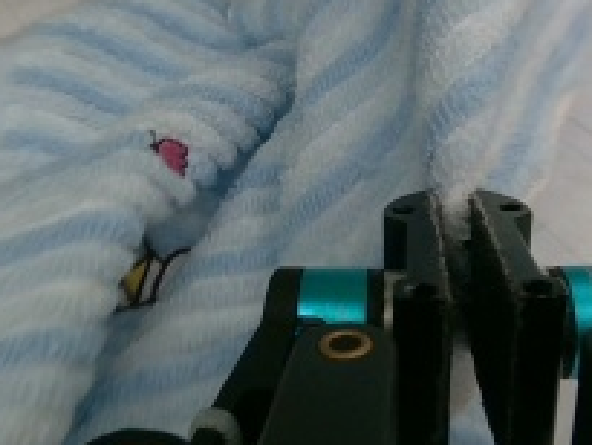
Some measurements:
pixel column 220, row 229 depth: 5.9 inches
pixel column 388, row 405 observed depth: 2.4 inches
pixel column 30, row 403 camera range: 4.6 inches
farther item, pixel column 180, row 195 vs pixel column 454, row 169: pixel column 180, row 195
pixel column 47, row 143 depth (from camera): 7.0 inches
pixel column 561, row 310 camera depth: 2.9 inches
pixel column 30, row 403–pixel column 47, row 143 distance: 3.2 inches
